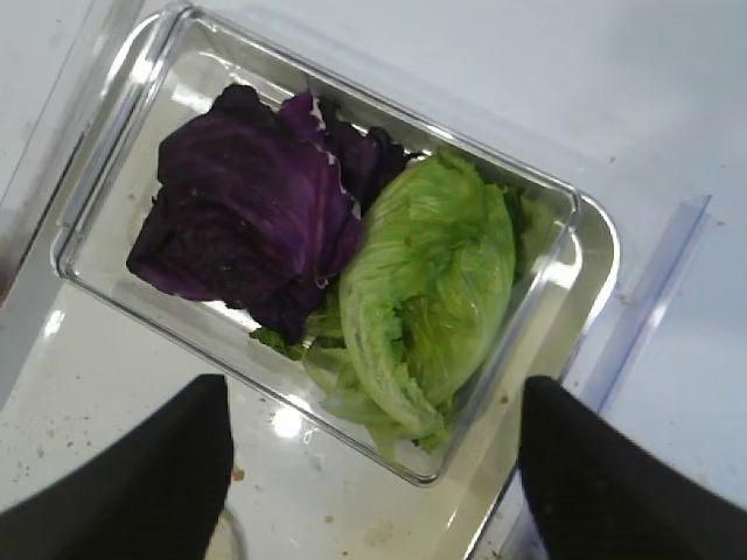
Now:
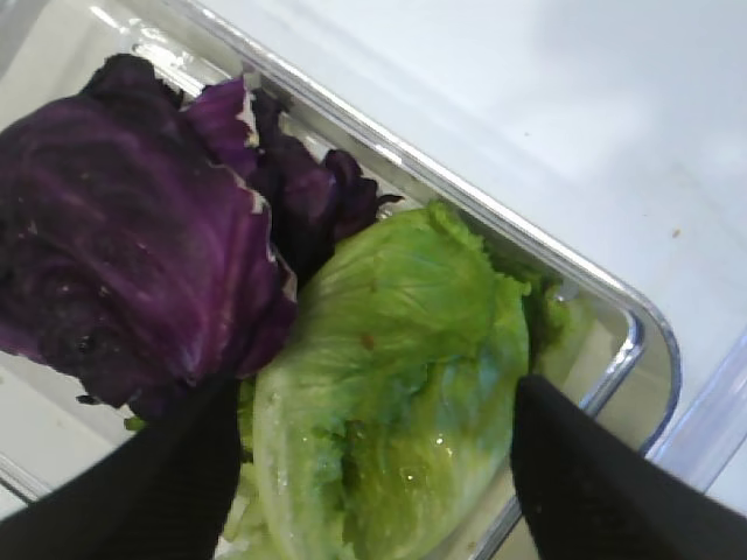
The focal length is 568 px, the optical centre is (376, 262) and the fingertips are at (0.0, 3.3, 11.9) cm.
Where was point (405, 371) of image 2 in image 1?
[435, 256]
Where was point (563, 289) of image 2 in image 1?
[530, 191]
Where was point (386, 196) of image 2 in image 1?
[410, 154]
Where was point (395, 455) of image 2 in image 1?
[435, 317]
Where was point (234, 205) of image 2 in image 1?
[316, 162]
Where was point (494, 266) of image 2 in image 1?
[483, 180]
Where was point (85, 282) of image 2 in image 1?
[227, 226]
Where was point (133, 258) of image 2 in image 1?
[259, 201]
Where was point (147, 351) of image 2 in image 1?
[270, 263]
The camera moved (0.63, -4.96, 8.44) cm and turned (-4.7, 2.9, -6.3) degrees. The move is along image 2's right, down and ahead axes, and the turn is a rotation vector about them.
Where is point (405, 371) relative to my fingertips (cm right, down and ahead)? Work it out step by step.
In image 1: (435, 256)
Lens distortion: small
Without the rotation = (435, 256) rotated by (4.7, -2.9, 6.3) degrees = (409, 214)
Parallax in y = 214 - 371 = -157 px
Pixels from centre = 214 - 262 = -48 px
Depth = (focal length * move down - pixels from centre * move ahead) / parallax = (568 * (-4.96) - (-48) * 8.44) / (-157) = (-2817.28 - (-405.12)) / (-157) = -2412.16 / (-157) = 15.4 cm
Right of the camera = (x - centre x) * depth / focal length = (405 - 376) * 15.4 / 568 = 0.8 cm
Down from the camera = (y - centre y) * depth / focal length = (371 - 262) * 15.4 / 568 = 3.0 cm
Offset = (right, down, depth) - fingertips = (0.8, 3.0, 15.4) - (0.0, 3.3, 11.9) = (0.8, -0.3, 3.5) cm
Between the fingers? no
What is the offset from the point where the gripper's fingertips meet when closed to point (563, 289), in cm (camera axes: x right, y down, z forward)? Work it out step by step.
In image 1: (530, 191)
Lens distortion: small
Without the rotation = (530, 191) rotated by (4.7, -2.9, 6.3) degrees = (511, 160)
Parallax in y = 160 - 289 = -129 px
Pixels from centre = 160 - 262 = -102 px
Depth = (focal length * move down - pixels from centre * move ahead) / parallax = (568 * (-4.96) - (-102) * 8.44) / (-129) = (-2817.28 - (-860.88)) / (-129) = -1956.4 / (-129) = 15.2 cm
Right of the camera = (x - centre x) * depth / focal length = (563 - 376) * 15.2 / 568 = 5.0 cm
Down from the camera = (y - centre y) * depth / focal length = (289 - 262) * 15.2 / 568 = 0.7 cm
Offset = (right, down, depth) - fingertips = (5.0, 0.7, 15.2) - (0.0, 3.3, 11.9) = (5.0, -2.6, 3.3) cm
Between the fingers? no
